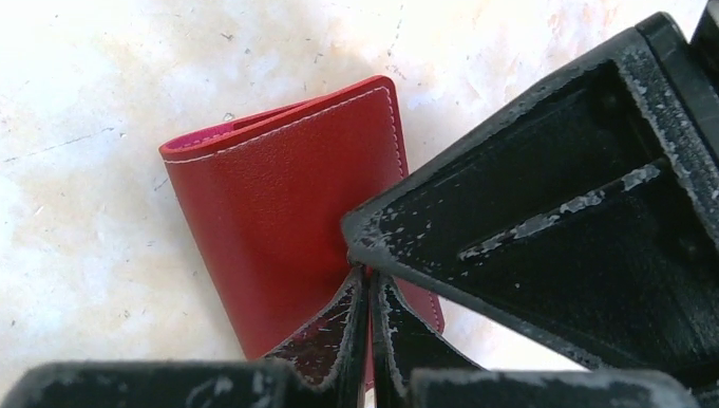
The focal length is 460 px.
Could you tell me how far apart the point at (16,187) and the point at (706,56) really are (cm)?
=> 14.9
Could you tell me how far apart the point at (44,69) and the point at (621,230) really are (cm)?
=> 13.5
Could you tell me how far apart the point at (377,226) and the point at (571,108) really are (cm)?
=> 5.3
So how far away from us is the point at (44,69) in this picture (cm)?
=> 11.3
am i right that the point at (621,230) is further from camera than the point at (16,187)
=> no
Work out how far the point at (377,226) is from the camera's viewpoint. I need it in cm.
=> 11.7
